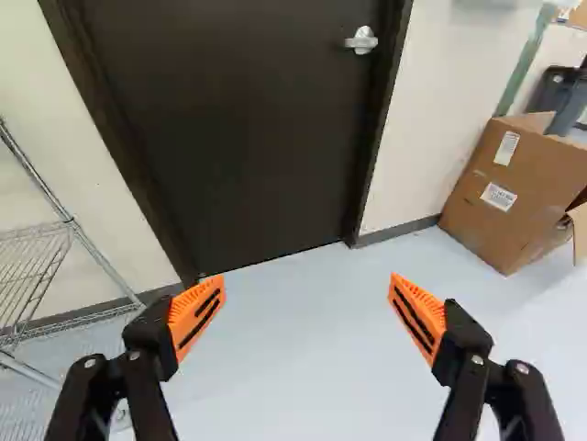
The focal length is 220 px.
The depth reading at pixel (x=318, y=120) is 873 millimeters.
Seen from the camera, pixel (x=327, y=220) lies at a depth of 1183 millimeters.
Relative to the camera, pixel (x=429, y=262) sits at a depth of 1300 millimeters.
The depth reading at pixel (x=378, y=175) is 1061 millimeters.
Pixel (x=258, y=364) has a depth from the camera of 878 millimeters.
